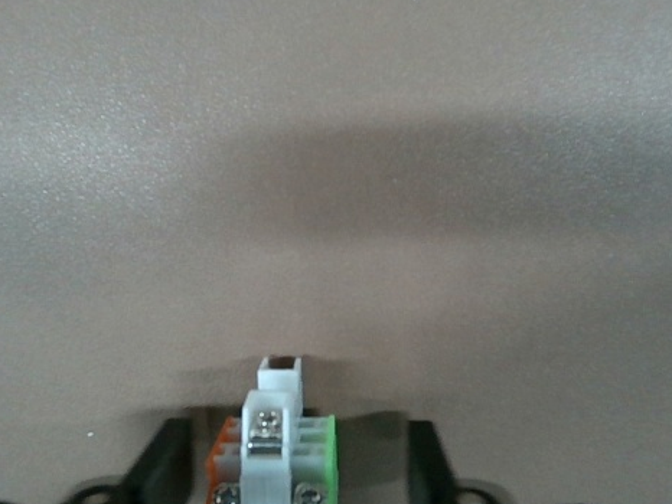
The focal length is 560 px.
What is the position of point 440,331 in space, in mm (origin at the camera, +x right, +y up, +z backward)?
(29, -22, -155)

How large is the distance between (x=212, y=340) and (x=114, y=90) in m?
0.071

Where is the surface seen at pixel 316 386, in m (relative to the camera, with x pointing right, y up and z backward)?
(-0.005, -0.038, -0.157)

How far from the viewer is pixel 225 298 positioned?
0.152m

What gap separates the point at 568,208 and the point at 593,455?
0.074 metres

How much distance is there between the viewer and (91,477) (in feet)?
0.524

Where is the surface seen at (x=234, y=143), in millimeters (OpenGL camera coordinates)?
(-27, 28, -146)

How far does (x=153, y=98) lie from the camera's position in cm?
14.4

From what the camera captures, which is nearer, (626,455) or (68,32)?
(68,32)

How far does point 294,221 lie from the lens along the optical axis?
0.150 metres

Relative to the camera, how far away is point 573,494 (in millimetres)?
165

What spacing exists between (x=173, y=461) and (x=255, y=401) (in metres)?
0.032

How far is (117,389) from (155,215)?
0.167 feet

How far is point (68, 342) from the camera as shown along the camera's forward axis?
0.503ft

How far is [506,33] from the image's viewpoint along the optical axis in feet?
0.470

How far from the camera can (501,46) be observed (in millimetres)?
144

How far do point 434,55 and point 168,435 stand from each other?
12.1 centimetres

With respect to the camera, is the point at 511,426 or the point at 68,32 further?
the point at 511,426

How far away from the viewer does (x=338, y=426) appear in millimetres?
159

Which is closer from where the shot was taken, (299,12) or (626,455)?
(299,12)

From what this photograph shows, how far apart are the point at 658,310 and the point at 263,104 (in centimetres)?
12.3
